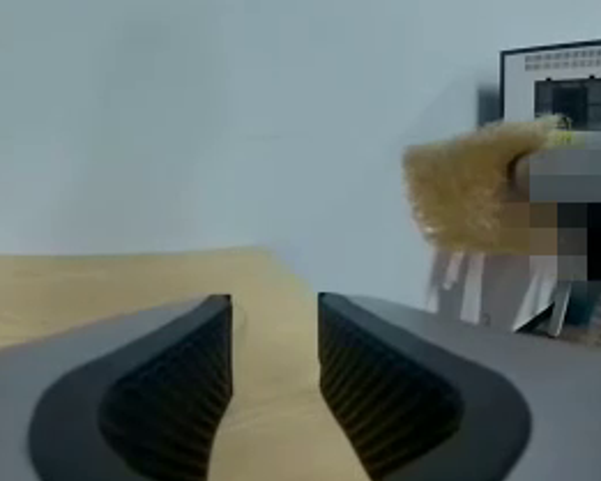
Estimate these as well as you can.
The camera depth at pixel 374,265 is nine hundred fifty-two millimetres.
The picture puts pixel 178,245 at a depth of six hundred eighty-seven millimetres.
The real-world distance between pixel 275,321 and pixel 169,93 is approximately four hundred thirty-nine millimetres.
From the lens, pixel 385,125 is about eight hundred thirty-eight millimetres away.
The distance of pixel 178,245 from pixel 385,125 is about five hundred seventy-one millimetres.
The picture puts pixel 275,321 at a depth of four hundred eighty-eight millimetres.
